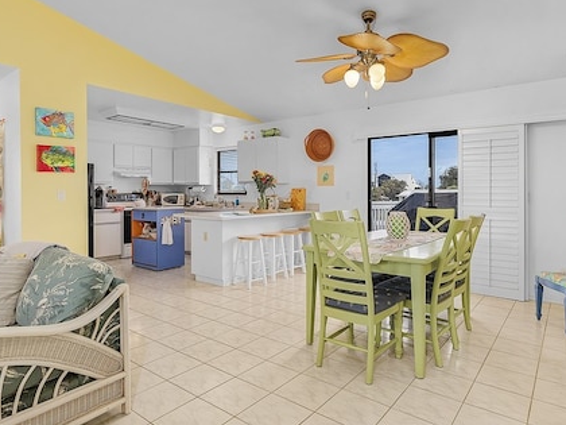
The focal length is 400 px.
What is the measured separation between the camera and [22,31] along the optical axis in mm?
3923

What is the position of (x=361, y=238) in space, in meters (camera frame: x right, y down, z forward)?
(0.47, 0.15, 2.36)

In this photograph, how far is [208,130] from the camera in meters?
7.46

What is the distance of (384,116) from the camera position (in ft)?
17.4

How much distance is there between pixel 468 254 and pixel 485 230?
1.71 meters

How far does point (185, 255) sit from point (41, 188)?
2911mm

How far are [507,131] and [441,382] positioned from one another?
119 inches

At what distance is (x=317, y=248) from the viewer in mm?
2656

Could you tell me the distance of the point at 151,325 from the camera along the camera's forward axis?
3.47 metres

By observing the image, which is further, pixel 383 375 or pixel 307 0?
pixel 307 0

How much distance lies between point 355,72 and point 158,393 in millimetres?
2514

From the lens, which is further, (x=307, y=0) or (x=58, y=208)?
(x=58, y=208)

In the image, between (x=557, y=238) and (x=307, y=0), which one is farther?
(x=557, y=238)

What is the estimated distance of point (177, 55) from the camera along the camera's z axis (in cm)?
467

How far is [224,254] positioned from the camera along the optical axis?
15.8 feet

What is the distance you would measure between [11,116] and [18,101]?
246mm

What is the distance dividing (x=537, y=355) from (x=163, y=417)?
8.32ft

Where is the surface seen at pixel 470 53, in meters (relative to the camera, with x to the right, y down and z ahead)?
(1.83, -1.56, 3.80)

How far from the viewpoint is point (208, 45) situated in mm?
4339

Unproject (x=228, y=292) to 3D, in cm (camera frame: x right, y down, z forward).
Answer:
(-63, 90, 457)

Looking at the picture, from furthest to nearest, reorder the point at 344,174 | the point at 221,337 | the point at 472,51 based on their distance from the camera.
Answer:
the point at 344,174, the point at 472,51, the point at 221,337

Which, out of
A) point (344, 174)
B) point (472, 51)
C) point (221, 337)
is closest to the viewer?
point (221, 337)

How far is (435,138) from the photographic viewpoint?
4995mm
